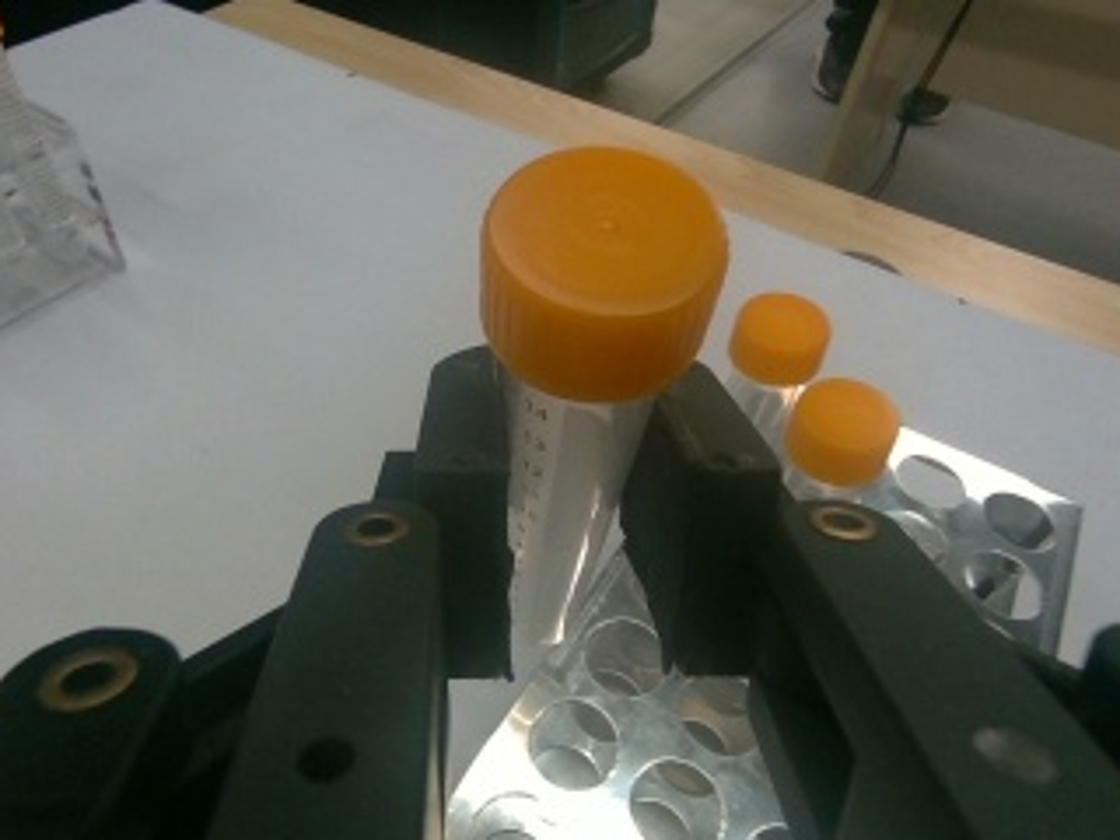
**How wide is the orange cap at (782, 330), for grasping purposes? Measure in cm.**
2.0 cm

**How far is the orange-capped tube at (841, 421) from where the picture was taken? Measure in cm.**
14.8 cm

